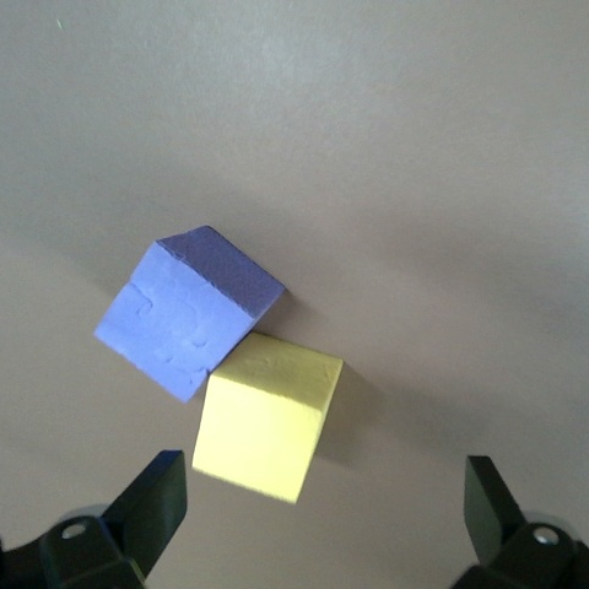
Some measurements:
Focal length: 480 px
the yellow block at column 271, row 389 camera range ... 9.4 in.
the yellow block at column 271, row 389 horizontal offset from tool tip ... 1.3 in to the left.
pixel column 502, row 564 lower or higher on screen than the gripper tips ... Lower.
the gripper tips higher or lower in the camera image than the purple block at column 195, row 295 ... Lower.
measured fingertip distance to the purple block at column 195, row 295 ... 4.3 in.
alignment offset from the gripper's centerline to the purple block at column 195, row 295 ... 2.6 in to the left, then 2.3 in up.
